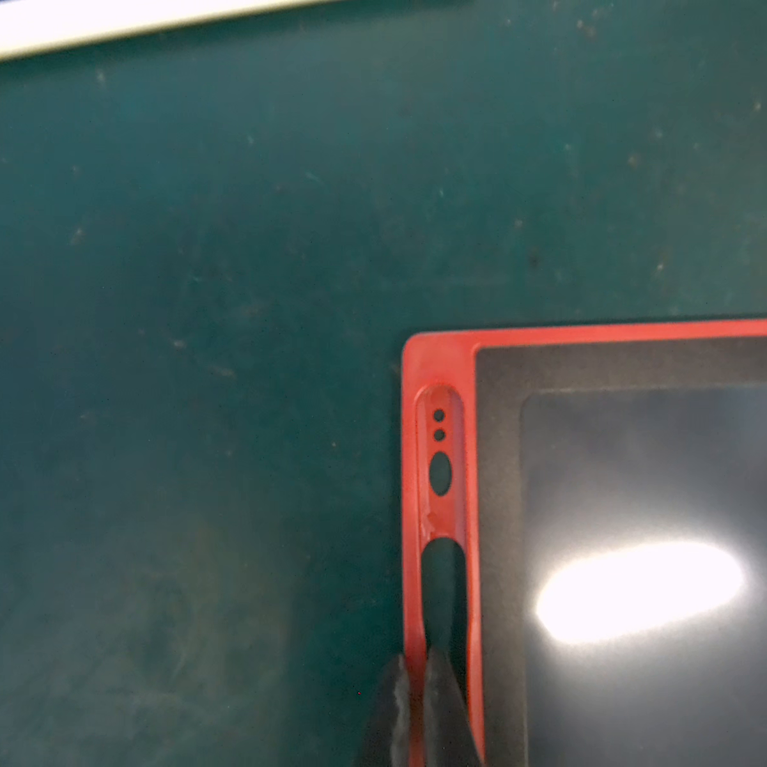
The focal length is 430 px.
To center the red-framed tablet on the gripper's axis, what sideways and vertical motion is required (centimetres)? Answer: Shift it 1.1 centimetres right and 5.5 centimetres up.
Give the along-axis distance from the fingertip plane to the red-framed tablet. I need it in centimetres. Answer: Approx. 1.9 centimetres.
